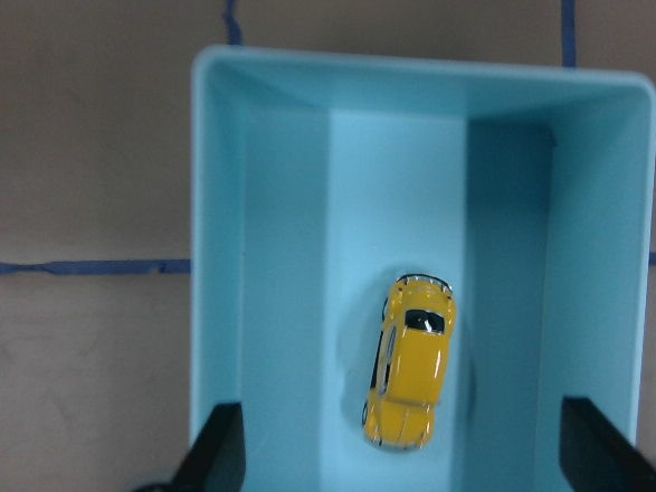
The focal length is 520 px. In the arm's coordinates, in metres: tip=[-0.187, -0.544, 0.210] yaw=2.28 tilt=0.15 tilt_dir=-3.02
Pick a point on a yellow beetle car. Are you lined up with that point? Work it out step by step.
Yellow beetle car: pixel (420, 308)
Where the gripper would land: (353, 310)
Offset right in the picture ≈ 0.041 m
Offset up in the picture ≈ 0.005 m
Picture right, in the arm's axes = (cos(yaw), sin(yaw)) = (cos(2.28), sin(2.28)) = (-0.651, 0.759)
Picture up, in the arm's axes = (-sin(yaw), cos(yaw)) = (-0.759, -0.651)
Move = offset right · picture right + offset up · picture up = 0.041 · (-0.651, 0.759) + 0.005 · (-0.759, -0.651) = (-0.030, 0.028) m
Goal = tip + move = (-0.187, -0.544) + (-0.030, 0.028) = (-0.217, -0.516) m
Length of the move = √((-0.030)² + 0.028²) = 0.041 m
Lined up (within 0.02 m)? 0.041 ≥ 0.02, so no
